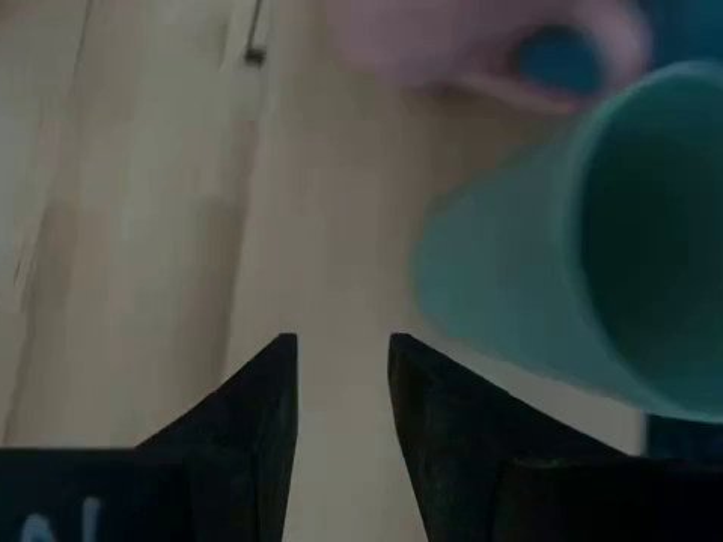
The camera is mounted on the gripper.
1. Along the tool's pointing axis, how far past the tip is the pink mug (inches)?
3.4 inches
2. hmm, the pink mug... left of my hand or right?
right
